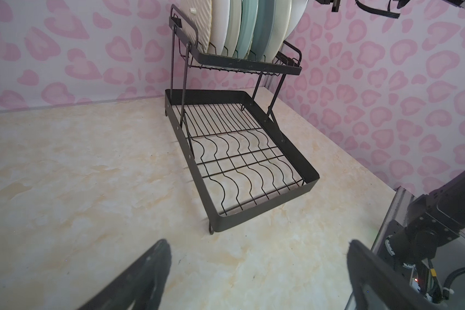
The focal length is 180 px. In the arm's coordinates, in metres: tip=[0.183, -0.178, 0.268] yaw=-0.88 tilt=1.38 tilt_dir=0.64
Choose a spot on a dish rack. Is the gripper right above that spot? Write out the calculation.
Dish rack: pixel (251, 171)
Where the gripper would land: below the image
Offset right in the image ≈ 0.071 m
Offset up in the image ≈ 0.312 m
Image right, in the arm's axes = (cos(yaw), sin(yaw)) = (cos(-0.88), sin(-0.88)) = (0.637, -0.771)
Image up, in the arm's axes = (-sin(yaw), cos(yaw)) = (0.771, 0.637)
Move = offset right · image right + offset up · image up = 0.071 · (0.637, -0.771) + 0.312 · (0.771, 0.637) = (0.286, 0.144) m
Target = tip + move = (0.183, -0.178) + (0.286, 0.144) = (0.469, -0.034) m
Length of the move = √(0.286² + 0.144²) = 0.320 m
Lined up (within 0.02 m)? 0.320 ≥ 0.02, so no
